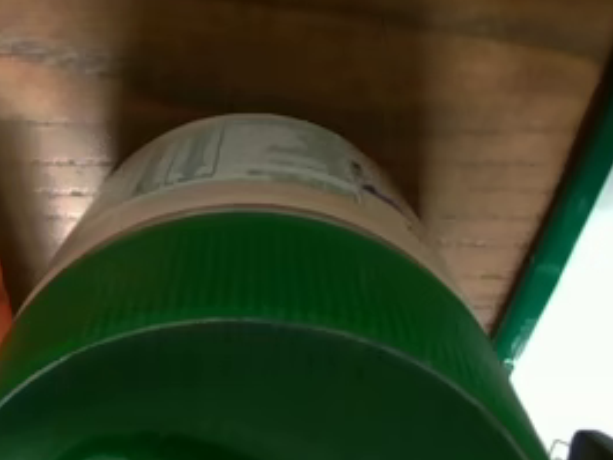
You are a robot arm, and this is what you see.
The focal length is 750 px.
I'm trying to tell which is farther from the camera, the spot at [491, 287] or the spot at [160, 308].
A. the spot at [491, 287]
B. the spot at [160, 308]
A

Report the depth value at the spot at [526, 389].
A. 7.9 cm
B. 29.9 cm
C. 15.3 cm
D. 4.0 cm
C

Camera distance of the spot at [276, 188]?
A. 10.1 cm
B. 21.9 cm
A

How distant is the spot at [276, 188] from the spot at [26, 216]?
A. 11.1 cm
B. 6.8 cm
B

